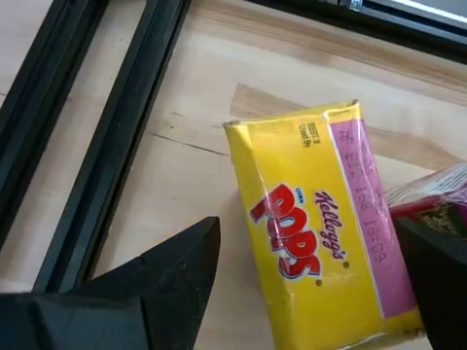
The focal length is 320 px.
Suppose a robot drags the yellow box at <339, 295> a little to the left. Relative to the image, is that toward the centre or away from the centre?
toward the centre
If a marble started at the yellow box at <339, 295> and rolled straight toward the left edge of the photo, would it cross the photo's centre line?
yes
